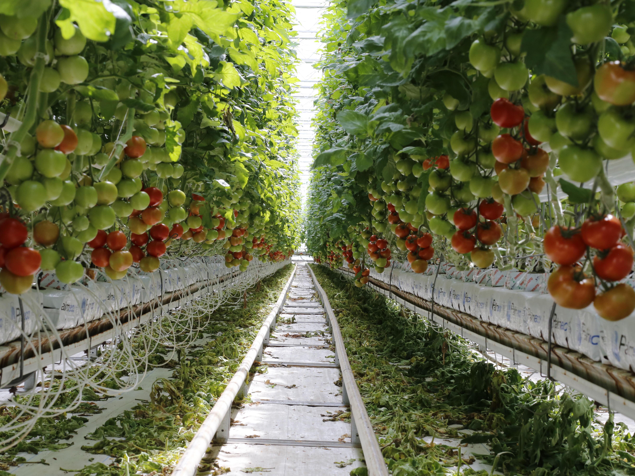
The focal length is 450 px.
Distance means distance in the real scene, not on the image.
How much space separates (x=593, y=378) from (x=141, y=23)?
197 centimetres

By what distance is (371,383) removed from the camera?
4.26m

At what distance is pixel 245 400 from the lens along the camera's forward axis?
420 cm

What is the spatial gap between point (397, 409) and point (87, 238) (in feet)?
9.38

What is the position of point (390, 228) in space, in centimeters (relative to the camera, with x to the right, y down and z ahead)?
(51, -6, 318)

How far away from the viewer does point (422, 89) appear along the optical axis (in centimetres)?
137

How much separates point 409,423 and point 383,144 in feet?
7.18

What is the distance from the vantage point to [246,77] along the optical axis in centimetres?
313

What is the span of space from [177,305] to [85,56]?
3.46 metres

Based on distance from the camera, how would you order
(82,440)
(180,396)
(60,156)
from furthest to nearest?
1. (180,396)
2. (82,440)
3. (60,156)

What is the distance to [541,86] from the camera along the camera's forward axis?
2.95 feet

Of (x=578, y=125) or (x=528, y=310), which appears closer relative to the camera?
(x=578, y=125)

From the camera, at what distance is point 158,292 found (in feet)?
12.2

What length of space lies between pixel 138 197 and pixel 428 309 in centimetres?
342

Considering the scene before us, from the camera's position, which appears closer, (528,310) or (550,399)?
(528,310)

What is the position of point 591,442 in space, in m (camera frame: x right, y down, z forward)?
(1.59, 1.19, 2.68)

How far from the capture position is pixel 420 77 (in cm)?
136

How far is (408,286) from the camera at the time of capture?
511 cm

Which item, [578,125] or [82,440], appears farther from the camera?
[82,440]

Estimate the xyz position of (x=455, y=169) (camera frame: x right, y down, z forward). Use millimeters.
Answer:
(407, -202, 1344)

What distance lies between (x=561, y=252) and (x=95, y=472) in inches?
104

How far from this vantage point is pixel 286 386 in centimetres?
479

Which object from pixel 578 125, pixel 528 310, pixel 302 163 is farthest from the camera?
pixel 302 163
